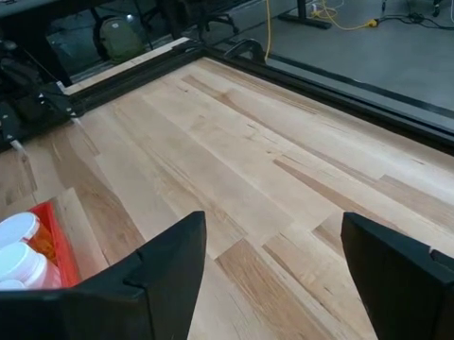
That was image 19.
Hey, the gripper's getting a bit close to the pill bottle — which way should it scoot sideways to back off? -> right
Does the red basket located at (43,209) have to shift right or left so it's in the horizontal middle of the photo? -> right
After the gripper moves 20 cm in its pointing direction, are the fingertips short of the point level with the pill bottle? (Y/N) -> N
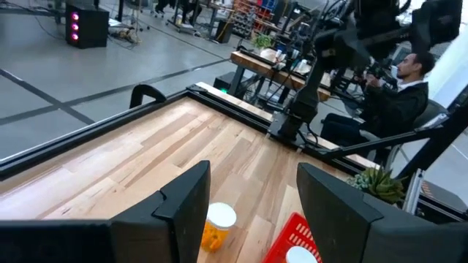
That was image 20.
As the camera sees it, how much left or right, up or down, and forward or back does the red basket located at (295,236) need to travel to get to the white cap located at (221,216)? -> left by 11.2 cm; up by 3.7 cm; back by 1.8 cm
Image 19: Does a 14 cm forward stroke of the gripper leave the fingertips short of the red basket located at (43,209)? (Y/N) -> Y
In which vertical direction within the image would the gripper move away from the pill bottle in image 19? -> up
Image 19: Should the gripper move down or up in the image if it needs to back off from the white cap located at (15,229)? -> up
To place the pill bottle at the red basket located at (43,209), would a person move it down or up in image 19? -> up
